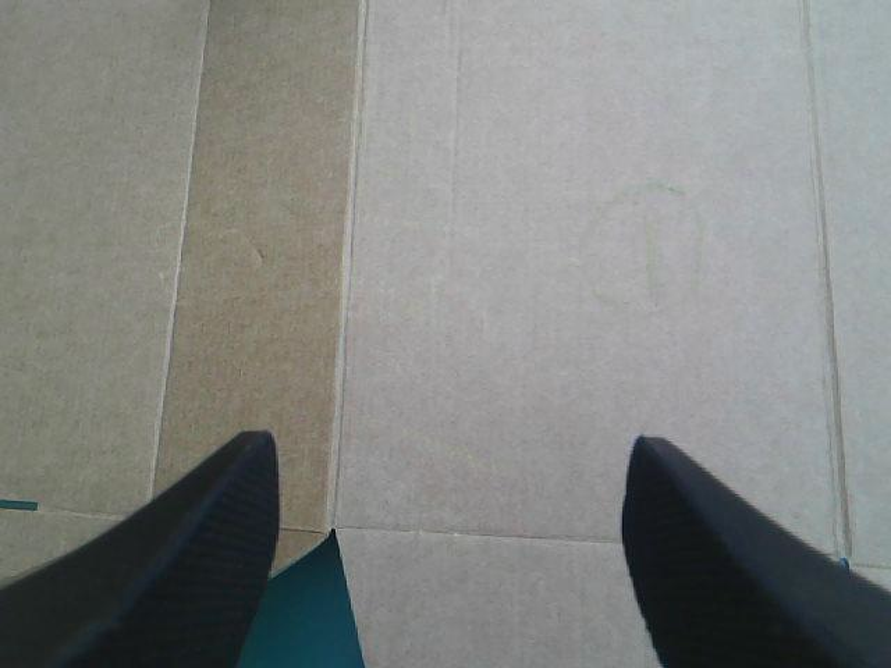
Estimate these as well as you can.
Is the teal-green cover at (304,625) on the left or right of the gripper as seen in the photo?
left
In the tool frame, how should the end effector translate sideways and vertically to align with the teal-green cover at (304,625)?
5.9 cm left, 15.0 cm down
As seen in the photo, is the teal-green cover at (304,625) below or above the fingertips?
below
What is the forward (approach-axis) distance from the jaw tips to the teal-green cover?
roughly 11.5 cm
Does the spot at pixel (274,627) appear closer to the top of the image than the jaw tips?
no
